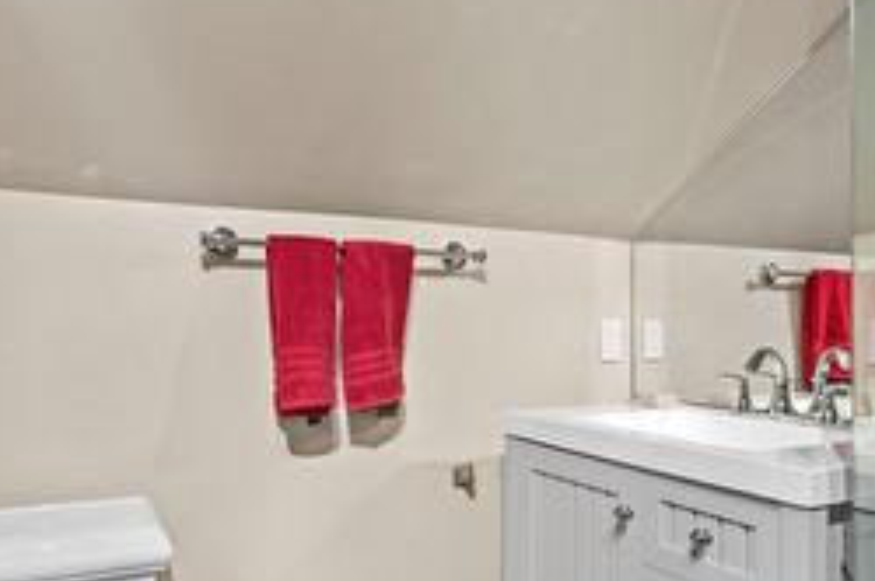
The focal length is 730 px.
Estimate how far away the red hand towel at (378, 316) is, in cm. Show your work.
Endpoints: (376, 240), (376, 413)
Real size ≈ 37.8 cm
Size in pixels = 413 − 240 = 173 px
Distance = focal length × real size / size in pixels = 730 × 37.8 / 173 = 159.5 cm
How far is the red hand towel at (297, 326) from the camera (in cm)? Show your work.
Endpoints: (300, 235), (307, 418)
Real size ≈ 38.2 cm
Size in pixels = √((307 − 300)² + (418 − 235)²) = 183 px
Distance = focal length × real size / size in pixels = 730 × 38.2 / 183 = 152.4 cm
